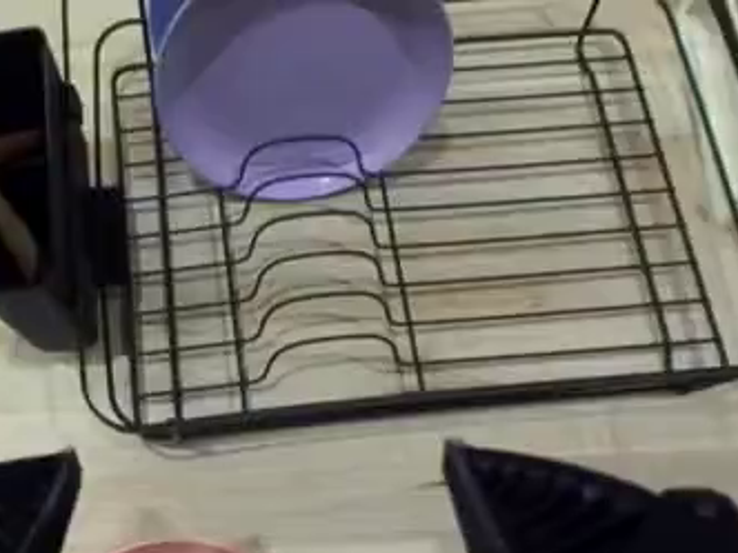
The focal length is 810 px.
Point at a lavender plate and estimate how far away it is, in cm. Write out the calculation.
Position in the image: (301, 81)
Edge pixels: (156, 99), (441, 99)
Size in pixels = 441 − 156 = 285 px
True size ≈ 17.3 cm
Depth = focal length × true size / size in pixels = 810 × 17.3 / 285 = 49.2 cm
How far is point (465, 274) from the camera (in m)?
0.532
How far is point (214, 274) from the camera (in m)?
0.529
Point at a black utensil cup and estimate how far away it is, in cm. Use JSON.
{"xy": [10, 96], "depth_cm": 47.3}
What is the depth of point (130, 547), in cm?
45.0
